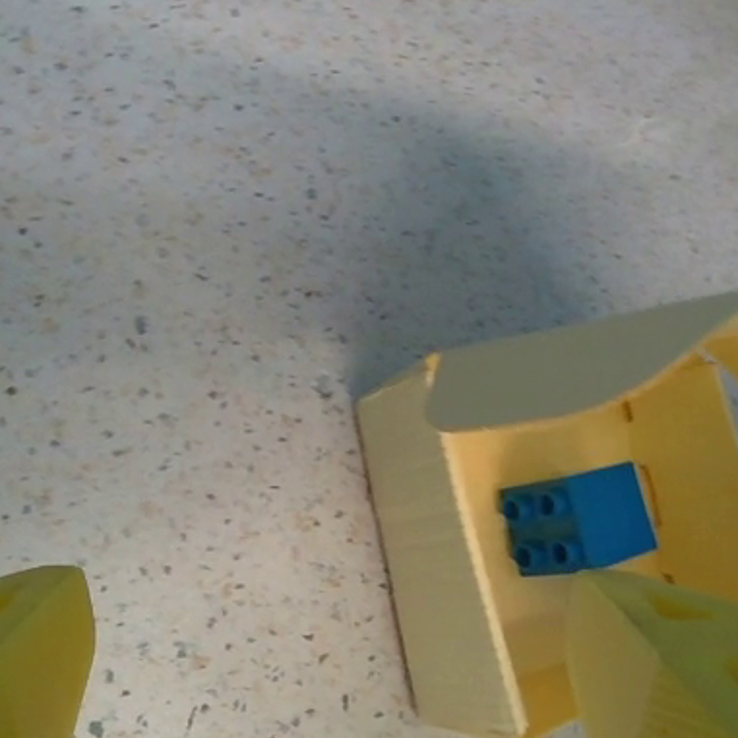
Which is closer to the manipulator's fingertips, the small blue brick at 580,520 or the box at 444,545?
a. the box b. the small blue brick
=> a
